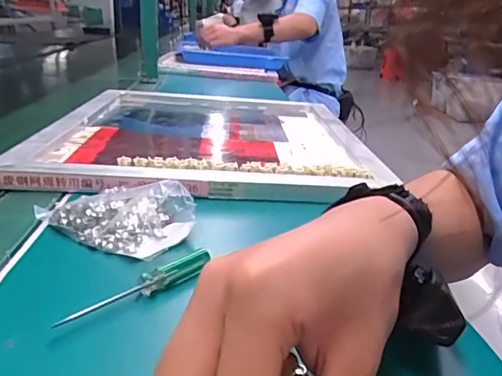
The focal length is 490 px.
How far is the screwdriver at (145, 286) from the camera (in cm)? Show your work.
Edge pixels: (52, 327), (211, 256)
Real size parallel to the image plane ≈ 11.2 cm
Apparent size = sqrt((211 - 52)^2 + (327 - 256)^2) = 174 px
Depth = focal length * real size / apparent size = 490 * 11.2 / 174 = 31.5 cm
